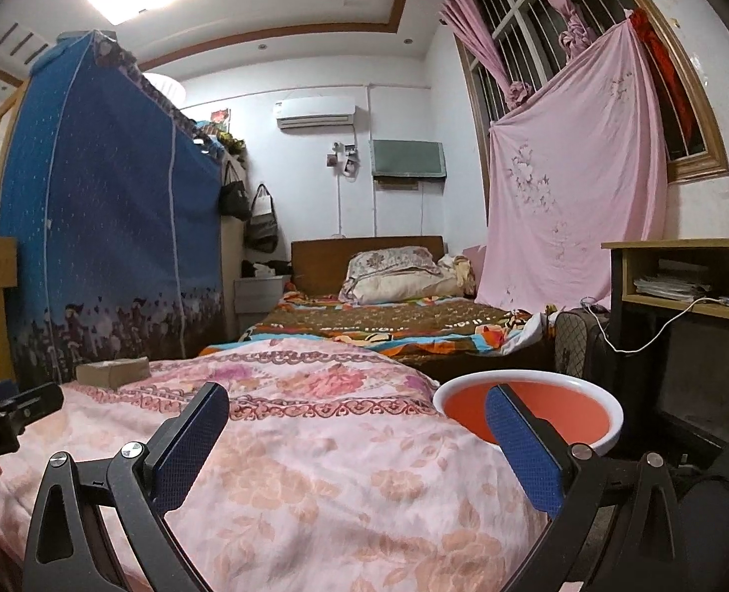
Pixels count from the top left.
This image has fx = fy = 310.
The camera is separated from point x=463, y=339 by 0.90 m.
The distance between the lens and point x=263, y=222 is 2.69 m.
Of point x=471, y=265 and point x=293, y=536, the shallower in depth is point x=293, y=536.
The estimated depth of point x=428, y=521 from the camera is 0.15 m.
The real-world distance between point x=471, y=265 and point x=463, y=339 is approximately 1.59 m.
The depth of point x=381, y=292 is 2.22 m.
In camera coordinates, point x=246, y=43 has a depth of 2.25 m.
The distance separating point x=381, y=292 and point x=263, y=222 is roughly 1.32 m.
